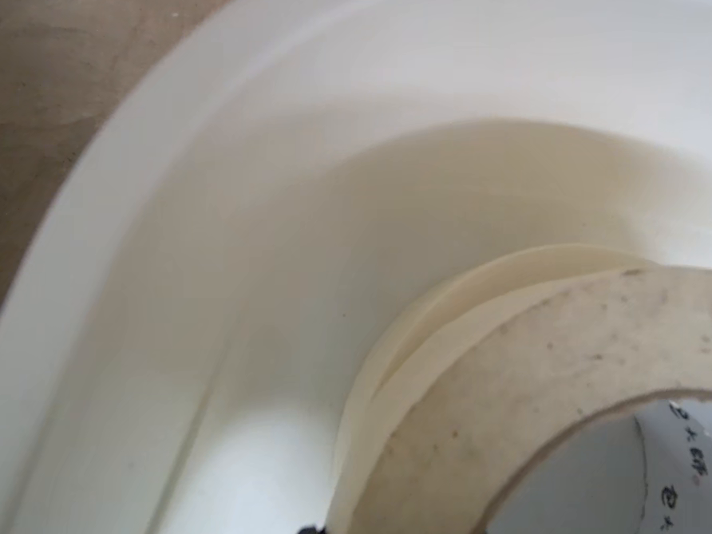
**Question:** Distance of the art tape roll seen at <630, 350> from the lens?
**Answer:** 76 mm

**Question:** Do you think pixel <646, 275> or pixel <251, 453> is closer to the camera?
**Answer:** pixel <646, 275>

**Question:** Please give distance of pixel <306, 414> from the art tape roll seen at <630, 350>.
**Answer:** 93 mm

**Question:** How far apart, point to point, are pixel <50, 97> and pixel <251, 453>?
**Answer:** 109 mm

